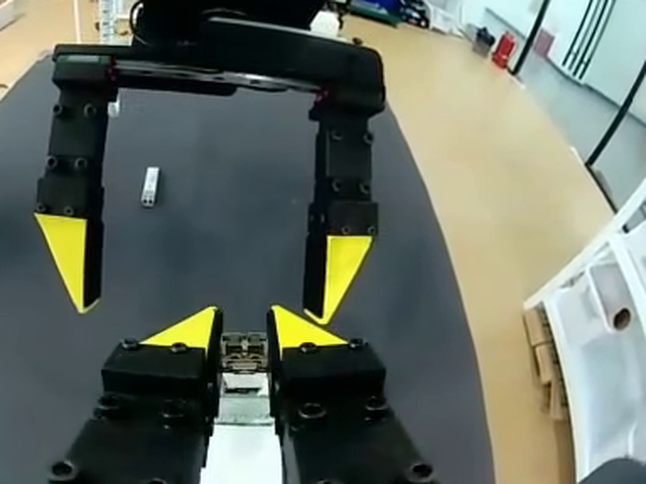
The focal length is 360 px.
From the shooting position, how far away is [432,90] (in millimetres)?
2375

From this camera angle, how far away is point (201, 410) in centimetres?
7.5

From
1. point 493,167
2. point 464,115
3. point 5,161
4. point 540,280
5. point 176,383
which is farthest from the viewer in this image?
point 464,115

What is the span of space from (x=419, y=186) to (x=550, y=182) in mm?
2211

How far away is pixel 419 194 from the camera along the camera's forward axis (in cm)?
48.8

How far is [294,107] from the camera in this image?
0.53 meters

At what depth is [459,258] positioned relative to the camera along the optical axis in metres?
1.48

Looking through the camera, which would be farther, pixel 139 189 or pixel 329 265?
pixel 139 189

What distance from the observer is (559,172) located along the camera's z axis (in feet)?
7.43

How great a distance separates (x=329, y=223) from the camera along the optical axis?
134mm

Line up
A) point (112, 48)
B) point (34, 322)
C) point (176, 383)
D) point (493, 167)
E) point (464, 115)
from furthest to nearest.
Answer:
point (464, 115) → point (493, 167) → point (34, 322) → point (112, 48) → point (176, 383)

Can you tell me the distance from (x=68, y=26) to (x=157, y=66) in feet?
9.62

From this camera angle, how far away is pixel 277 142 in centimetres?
47.1

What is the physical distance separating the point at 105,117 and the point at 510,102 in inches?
135.85

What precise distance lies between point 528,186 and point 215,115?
84.32 inches

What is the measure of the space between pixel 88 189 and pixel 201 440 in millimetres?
91

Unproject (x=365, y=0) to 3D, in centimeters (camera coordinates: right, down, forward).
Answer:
(52.1, -232.8, 292.2)

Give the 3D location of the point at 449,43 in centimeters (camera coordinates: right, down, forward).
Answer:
(150.2, -209.1, 332.4)

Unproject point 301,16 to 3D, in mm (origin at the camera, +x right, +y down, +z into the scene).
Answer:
(-5, -81, 110)

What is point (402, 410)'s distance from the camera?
307mm

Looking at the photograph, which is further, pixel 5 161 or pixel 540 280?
pixel 540 280

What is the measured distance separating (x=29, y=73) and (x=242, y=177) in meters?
0.46
